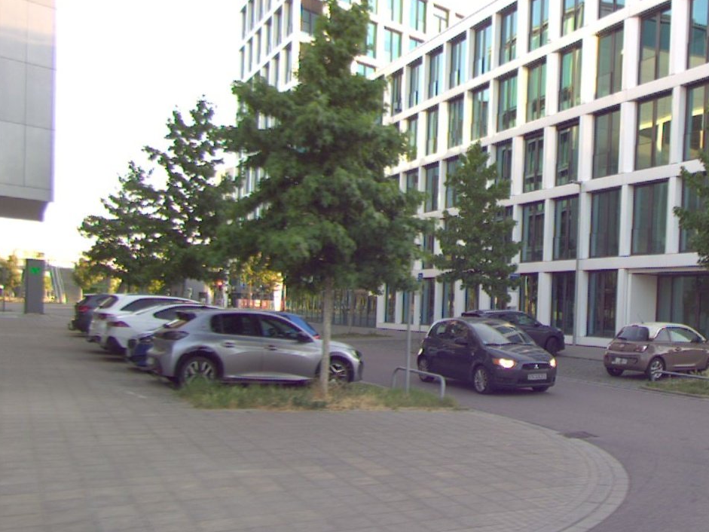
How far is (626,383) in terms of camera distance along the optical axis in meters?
16.7

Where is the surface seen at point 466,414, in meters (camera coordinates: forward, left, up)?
(10.92, -1.70, -2.13)

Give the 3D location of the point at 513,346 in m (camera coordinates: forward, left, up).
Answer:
(15.14, -3.34, -1.59)

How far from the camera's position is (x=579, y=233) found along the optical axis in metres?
32.7

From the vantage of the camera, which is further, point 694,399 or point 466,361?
point 466,361

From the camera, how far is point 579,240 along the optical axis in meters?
32.6

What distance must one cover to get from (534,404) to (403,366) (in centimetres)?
525

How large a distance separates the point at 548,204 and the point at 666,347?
56.7 feet

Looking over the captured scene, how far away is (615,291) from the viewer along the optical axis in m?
30.1

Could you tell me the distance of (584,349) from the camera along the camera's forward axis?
25.8 meters

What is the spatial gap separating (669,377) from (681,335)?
2.84 m

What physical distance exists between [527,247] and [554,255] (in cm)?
268

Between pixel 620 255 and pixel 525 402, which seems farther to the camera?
pixel 620 255

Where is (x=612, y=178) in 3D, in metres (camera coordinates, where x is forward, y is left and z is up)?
(30.82, -11.10, 3.67)

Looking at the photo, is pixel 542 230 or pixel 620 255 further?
pixel 542 230

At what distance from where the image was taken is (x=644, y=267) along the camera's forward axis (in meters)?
30.4

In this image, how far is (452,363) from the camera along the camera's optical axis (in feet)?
52.6

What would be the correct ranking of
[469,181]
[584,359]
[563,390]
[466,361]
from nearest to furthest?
[563,390]
[466,361]
[584,359]
[469,181]

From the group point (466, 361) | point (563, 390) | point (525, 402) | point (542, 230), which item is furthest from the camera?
point (542, 230)

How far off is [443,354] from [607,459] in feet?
27.8

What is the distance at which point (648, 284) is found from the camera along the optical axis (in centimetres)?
3045

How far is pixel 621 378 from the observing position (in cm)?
1750

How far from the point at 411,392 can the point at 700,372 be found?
841 cm
